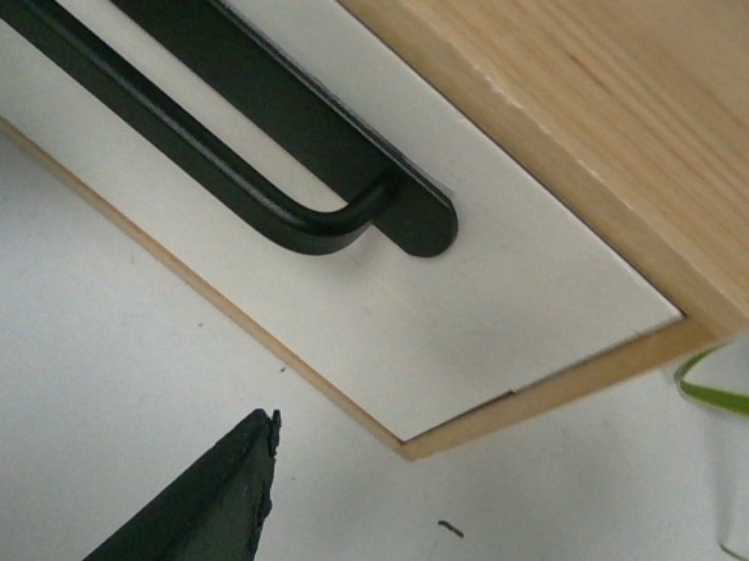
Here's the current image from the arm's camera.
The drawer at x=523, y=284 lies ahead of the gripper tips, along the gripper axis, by 7.2 cm.
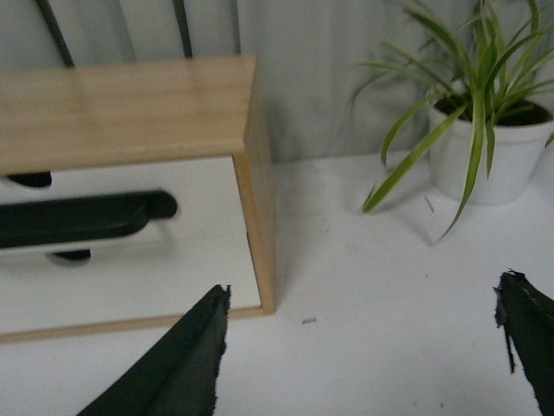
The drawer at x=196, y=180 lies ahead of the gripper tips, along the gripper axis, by 21.0 cm.
